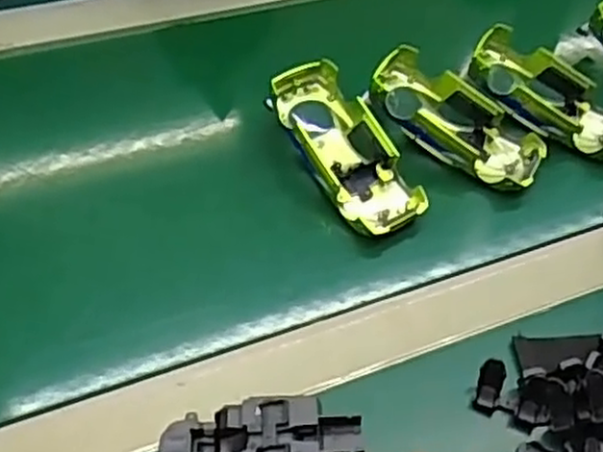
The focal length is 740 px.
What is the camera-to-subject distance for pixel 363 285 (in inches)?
18.65

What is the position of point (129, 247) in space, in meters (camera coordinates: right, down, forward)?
(-0.109, 0.014, 0.476)

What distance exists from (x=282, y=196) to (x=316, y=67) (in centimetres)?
9.6

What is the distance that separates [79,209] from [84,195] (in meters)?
0.010

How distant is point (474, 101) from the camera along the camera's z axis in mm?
540

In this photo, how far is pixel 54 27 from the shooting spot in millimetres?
600

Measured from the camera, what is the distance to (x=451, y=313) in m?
0.449

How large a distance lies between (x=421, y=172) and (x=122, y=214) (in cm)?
20.9

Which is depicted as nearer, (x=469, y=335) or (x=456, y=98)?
(x=469, y=335)

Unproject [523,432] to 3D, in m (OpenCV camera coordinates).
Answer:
(0.122, 0.114, 0.405)

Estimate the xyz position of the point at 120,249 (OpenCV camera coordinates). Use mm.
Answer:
(-114, 15, 475)

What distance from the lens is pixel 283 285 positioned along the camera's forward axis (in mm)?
475

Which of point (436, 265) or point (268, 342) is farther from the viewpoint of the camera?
point (436, 265)

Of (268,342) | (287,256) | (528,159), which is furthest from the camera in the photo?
(528,159)

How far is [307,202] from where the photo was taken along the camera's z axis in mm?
516

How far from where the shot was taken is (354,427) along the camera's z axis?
0.376m

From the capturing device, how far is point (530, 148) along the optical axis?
1.760ft

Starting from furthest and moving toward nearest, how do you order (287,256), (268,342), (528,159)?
(528,159), (287,256), (268,342)

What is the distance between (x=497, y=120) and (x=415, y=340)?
0.652 ft

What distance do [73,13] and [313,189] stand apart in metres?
0.255

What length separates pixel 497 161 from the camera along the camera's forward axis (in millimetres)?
540

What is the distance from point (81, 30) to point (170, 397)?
334 millimetres
